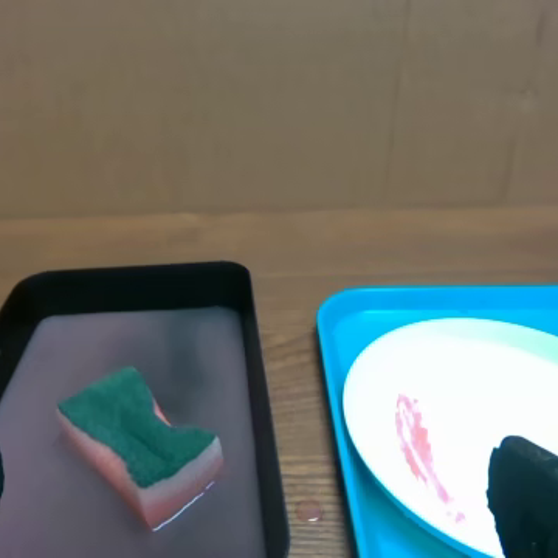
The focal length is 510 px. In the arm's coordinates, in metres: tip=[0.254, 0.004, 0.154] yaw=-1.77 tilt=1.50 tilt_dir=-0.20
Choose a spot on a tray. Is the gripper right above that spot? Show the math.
Tray: at (335, 365)
Spot straight below the gripper: below the image
Offset right in the image ≈ 0.061 m
Offset up in the image ≈ 0.217 m
Image right, in the arm's axes = (cos(yaw), sin(yaw)) = (cos(-1.77), sin(-1.77)) = (-0.198, -0.980)
Image up, in the arm's axes = (-sin(yaw), cos(yaw)) = (0.980, -0.198)
Move = offset right * image right + offset up * image up = 0.061 * (-0.198, -0.980) + 0.217 * (0.980, -0.198) = (0.201, -0.103) m
New position = tip + move = (0.254, 0.004) + (0.201, -0.103) = (0.455, -0.099) m
Length of the move = sqrt(0.201^2 + (-0.103)^2) = 0.226 m
Lined up (within 0.02 m)? 0.226 >= 0.02, so no
